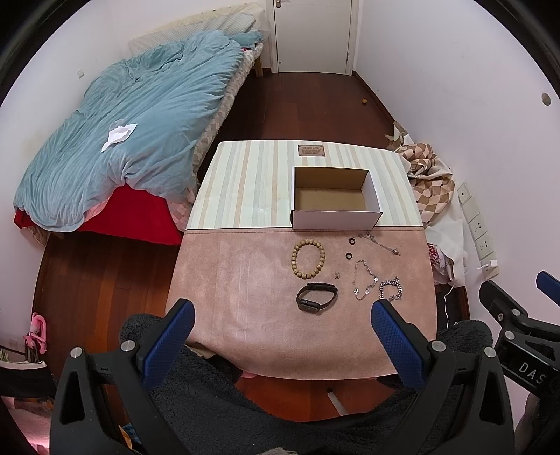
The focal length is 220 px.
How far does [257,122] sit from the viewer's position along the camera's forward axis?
1400 millimetres

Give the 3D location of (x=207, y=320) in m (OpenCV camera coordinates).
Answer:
(-0.143, 0.158, 0.372)

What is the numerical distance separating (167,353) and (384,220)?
1.618 ft

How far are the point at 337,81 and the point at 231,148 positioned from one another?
6.546 ft

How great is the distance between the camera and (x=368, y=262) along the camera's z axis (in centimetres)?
41.7

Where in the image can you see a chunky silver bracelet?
(391, 289)

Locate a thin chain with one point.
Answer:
(373,240)

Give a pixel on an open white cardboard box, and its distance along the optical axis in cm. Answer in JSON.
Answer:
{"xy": [335, 214], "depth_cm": 40.0}

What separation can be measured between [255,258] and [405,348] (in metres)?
0.375

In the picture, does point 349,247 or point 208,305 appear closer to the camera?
point 208,305

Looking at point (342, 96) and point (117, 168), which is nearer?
point (117, 168)

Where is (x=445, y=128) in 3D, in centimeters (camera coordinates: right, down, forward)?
(83.6, -55.8, 75.4)

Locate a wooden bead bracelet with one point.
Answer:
(308, 258)

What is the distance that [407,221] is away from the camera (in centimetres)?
45.9

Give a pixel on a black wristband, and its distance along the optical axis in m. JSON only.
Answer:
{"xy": [317, 296], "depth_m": 0.389}

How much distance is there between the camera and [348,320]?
1.194 feet

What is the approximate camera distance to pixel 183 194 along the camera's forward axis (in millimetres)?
551

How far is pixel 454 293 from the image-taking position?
2.428ft

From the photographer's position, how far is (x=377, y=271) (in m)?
0.406

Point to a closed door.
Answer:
[312,35]

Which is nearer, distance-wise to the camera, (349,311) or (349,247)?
(349,311)

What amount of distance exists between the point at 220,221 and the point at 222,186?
0.349 feet

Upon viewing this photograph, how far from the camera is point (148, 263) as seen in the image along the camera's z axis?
900mm
